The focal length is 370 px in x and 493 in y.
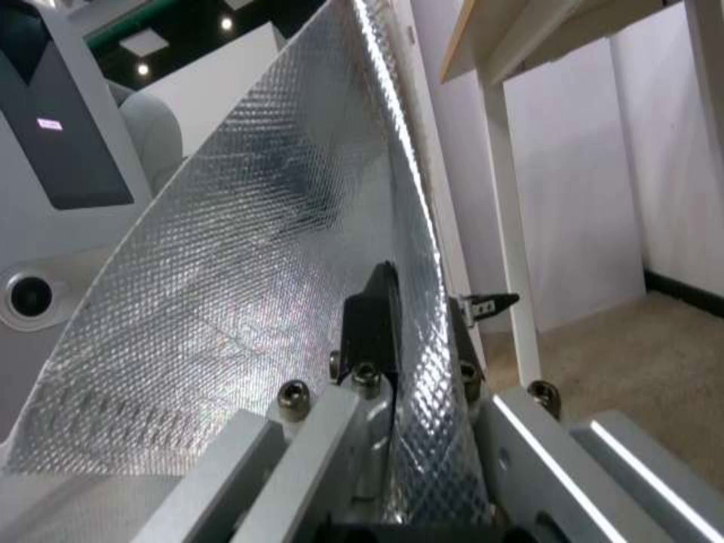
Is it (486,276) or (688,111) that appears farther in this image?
(486,276)

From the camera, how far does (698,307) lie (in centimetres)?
110.9

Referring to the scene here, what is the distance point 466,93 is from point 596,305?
73.0 centimetres

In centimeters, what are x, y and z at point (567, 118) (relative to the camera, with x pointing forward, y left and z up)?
(120.3, -66.9, 38.4)

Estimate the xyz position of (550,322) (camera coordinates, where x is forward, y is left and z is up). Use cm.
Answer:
(132.8, -67.3, -13.3)

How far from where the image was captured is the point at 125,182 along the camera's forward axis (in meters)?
0.322

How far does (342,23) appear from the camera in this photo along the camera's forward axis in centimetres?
14.3

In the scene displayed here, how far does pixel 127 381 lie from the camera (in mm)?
152

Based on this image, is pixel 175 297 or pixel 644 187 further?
pixel 644 187

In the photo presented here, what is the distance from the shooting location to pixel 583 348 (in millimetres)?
1164

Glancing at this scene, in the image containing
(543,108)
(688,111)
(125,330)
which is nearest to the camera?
(125,330)

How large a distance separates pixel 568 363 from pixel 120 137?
120.0cm

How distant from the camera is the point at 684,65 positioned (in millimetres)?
962

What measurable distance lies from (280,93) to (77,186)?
23.3 centimetres

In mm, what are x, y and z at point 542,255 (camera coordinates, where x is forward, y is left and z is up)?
(1288, -626, 48)

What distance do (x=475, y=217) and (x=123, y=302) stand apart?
1296 millimetres

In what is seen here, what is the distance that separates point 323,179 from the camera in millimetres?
163

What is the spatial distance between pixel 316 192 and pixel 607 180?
4.495 ft

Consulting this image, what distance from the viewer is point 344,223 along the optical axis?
16.7 centimetres

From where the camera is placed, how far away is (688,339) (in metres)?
1.008

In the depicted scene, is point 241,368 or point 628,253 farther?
point 628,253

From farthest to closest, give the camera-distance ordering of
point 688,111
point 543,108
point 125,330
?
1. point 543,108
2. point 688,111
3. point 125,330

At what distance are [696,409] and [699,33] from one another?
608 mm
